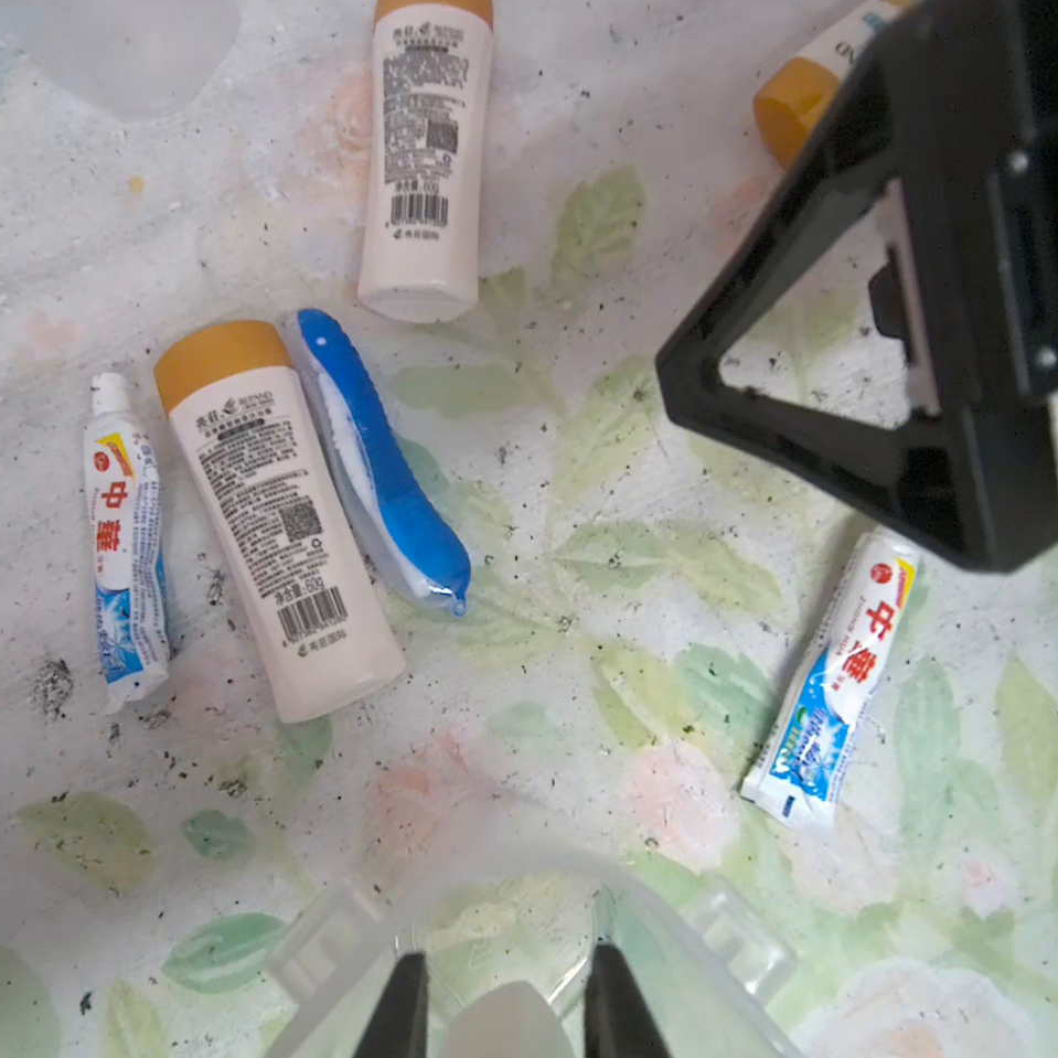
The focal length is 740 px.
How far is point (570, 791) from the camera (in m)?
0.235
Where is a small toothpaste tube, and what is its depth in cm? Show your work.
Pixel: (123, 480)
Endpoints: (113, 373), (140, 699)
Size in pixels = √((140 − 113)² + (699 − 373)²) = 327 px
Physical size ≈ 9.9 cm
Distance = focal length × physical size ÷ size in pixels = 740 × 9.9 ÷ 327 = 22.4 cm
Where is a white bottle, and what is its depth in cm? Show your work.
Pixel: (225, 380)
Endpoints: (209, 328), (346, 703)
Size in pixels = √((346 − 209)² + (703 − 328)²) = 399 px
Physical size ≈ 12.0 cm
Distance = focal length × physical size ÷ size in pixels = 740 × 12.0 ÷ 399 = 22.3 cm
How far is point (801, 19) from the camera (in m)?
0.289
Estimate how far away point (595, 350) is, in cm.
26.2
